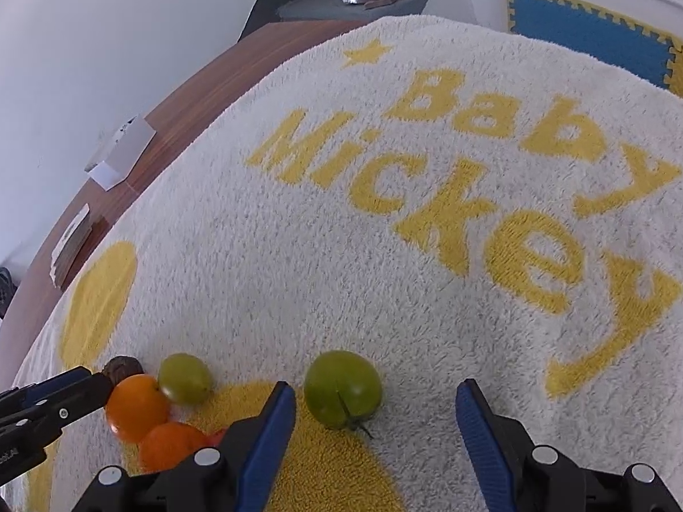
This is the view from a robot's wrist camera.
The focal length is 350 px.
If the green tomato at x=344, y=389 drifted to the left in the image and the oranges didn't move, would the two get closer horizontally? yes
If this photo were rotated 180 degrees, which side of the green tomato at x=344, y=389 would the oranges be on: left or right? right
